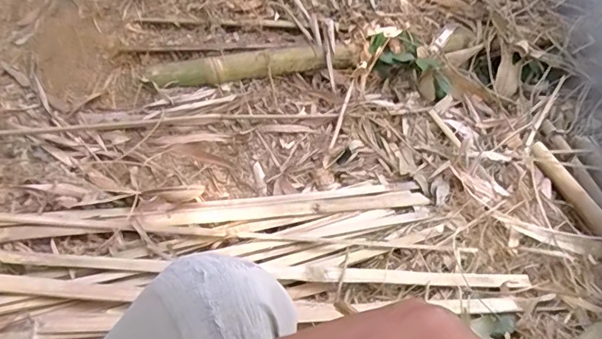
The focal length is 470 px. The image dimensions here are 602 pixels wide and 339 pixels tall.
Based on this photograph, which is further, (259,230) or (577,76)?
(577,76)

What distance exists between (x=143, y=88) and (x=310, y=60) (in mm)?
410

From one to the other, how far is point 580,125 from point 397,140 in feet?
1.832

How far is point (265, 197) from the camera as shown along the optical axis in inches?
38.05

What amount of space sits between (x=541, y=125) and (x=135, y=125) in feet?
3.457

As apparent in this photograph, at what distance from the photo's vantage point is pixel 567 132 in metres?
1.299

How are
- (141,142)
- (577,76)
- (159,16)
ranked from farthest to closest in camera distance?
(577,76) → (159,16) → (141,142)

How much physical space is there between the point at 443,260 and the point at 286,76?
1.899ft

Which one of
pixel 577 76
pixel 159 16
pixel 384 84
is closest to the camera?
pixel 159 16

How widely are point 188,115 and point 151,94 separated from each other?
96mm

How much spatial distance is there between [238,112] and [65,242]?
18.83 inches

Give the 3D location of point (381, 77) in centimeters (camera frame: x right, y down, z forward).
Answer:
(21.4, -24.4, 126.6)

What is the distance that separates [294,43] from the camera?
46.78 inches

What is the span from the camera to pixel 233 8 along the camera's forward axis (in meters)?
1.155

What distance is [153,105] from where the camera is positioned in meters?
1.038

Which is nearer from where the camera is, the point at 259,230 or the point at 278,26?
the point at 259,230

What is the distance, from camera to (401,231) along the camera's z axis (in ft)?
3.168

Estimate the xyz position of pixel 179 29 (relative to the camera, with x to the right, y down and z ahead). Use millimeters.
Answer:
(-285, -327, 1107)

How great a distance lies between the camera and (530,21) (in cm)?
135.7

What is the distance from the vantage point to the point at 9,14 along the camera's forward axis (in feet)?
3.508

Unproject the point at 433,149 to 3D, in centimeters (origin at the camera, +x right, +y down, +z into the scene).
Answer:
(33.1, -5.0, 118.4)

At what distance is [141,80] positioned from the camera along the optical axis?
3.470ft

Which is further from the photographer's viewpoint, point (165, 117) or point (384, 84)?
point (384, 84)
